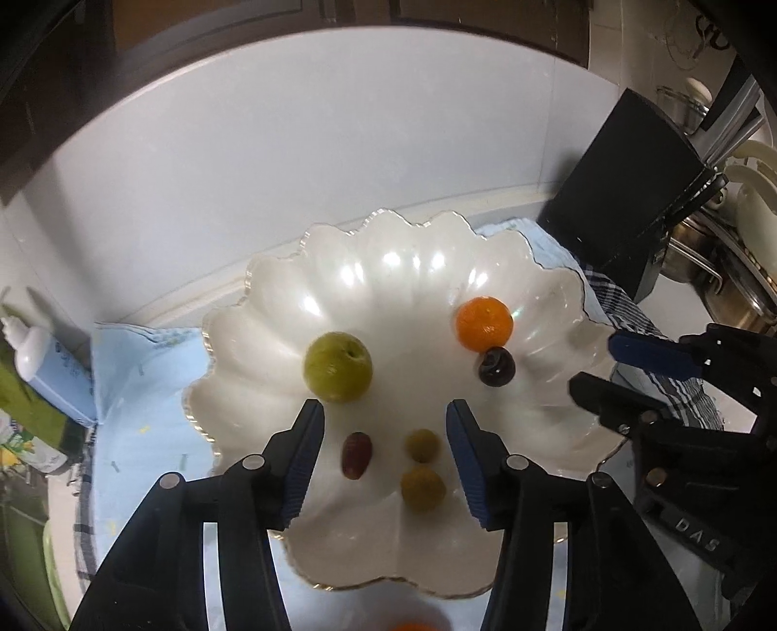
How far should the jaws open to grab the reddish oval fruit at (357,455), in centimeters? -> I'd put it at 1.9 centimetres.
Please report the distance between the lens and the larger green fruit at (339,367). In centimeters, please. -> Around 18.4 centimetres.
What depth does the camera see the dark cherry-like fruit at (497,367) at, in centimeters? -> Estimated at 19.8 centimetres.
